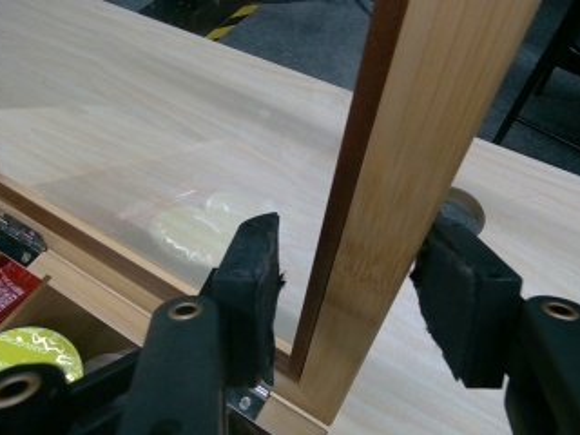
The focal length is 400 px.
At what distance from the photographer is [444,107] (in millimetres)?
60

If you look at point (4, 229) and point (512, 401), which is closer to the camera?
point (512, 401)

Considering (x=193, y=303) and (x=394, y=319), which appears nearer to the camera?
(x=193, y=303)

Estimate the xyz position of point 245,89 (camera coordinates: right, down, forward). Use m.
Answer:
(-0.041, -0.120, 0.372)

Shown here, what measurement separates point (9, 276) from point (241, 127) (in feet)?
0.65

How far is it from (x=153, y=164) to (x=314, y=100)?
152mm

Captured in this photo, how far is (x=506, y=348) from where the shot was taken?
72 millimetres

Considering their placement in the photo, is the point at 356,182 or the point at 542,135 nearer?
the point at 356,182

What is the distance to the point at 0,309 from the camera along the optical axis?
8.29 inches

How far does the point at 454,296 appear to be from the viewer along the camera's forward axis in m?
0.08

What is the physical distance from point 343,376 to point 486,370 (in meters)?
0.07

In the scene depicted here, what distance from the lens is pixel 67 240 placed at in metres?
0.19

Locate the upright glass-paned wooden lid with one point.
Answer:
(410,164)

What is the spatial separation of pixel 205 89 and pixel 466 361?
1.158 ft

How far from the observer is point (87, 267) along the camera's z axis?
0.19 metres

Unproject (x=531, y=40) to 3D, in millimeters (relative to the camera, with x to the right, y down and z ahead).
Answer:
(881, -644, 1373)

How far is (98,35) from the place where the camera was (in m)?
0.42

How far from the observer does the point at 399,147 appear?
66mm
